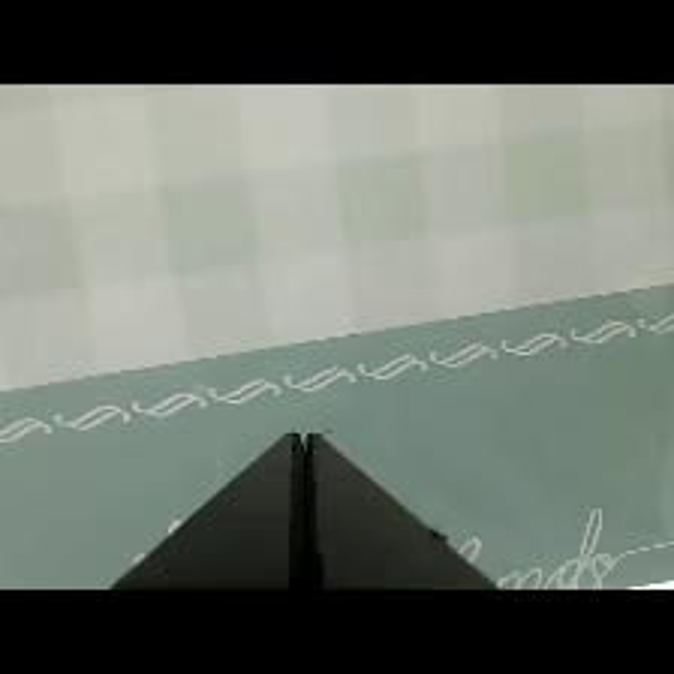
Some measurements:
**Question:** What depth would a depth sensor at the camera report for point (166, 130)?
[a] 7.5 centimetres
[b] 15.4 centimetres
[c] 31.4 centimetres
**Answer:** c

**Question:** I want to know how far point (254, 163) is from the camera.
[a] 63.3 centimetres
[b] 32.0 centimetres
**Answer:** b

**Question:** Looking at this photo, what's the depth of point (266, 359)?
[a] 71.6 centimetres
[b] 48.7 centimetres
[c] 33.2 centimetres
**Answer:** c

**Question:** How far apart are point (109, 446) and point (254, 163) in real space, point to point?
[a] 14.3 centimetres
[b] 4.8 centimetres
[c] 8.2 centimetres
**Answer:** a

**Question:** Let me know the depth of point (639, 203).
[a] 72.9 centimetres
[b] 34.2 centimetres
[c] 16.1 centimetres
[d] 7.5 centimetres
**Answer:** b

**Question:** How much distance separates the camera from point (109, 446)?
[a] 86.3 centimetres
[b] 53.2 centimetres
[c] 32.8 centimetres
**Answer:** c

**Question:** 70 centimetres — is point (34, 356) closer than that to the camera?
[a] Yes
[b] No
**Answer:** a

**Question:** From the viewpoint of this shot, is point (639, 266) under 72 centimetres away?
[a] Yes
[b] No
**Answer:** a

